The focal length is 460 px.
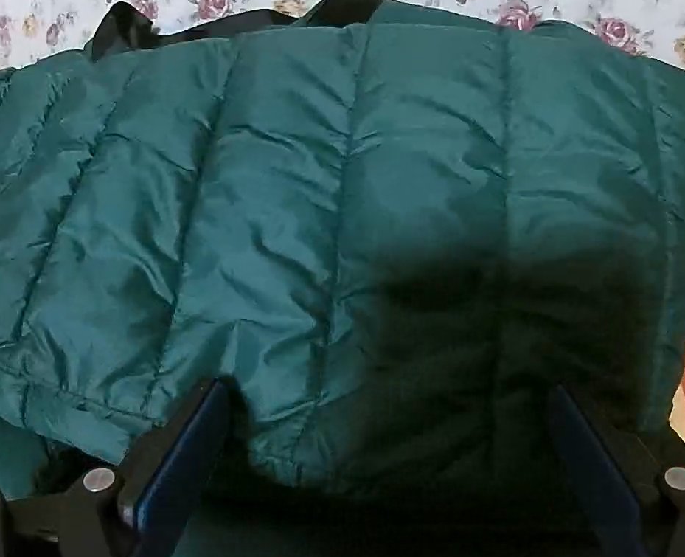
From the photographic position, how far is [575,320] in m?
0.114

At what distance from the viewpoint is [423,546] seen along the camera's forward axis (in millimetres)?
112

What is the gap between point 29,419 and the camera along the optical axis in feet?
0.424

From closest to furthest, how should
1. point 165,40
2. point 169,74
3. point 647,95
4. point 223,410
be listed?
point 223,410 < point 647,95 < point 169,74 < point 165,40

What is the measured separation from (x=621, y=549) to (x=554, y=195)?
0.100m

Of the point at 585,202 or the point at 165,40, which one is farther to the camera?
the point at 165,40

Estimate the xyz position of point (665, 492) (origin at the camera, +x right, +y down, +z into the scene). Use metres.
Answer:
(0.056, 0.039, 0.059)

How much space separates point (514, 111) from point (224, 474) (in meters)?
0.141

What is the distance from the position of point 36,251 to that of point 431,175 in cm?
13.2

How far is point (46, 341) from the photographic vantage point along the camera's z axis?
11.5 cm

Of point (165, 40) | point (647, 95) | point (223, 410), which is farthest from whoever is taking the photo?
point (165, 40)

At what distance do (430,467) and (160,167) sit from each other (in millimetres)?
123

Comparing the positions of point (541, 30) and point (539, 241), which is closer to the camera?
point (539, 241)

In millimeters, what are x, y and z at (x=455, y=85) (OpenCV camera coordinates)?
(37, -65, 141)

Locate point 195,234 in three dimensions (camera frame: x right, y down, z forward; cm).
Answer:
(-4.4, -1.3, 13.2)

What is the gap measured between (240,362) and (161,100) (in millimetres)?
106

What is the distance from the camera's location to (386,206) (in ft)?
0.427

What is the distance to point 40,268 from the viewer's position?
12.5cm

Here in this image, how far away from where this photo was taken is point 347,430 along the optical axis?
109 millimetres

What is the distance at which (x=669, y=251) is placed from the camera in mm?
117

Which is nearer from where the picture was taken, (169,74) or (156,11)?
(169,74)

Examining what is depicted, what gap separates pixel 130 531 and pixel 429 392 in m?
0.077

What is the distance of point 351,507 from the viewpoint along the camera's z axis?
0.113 meters
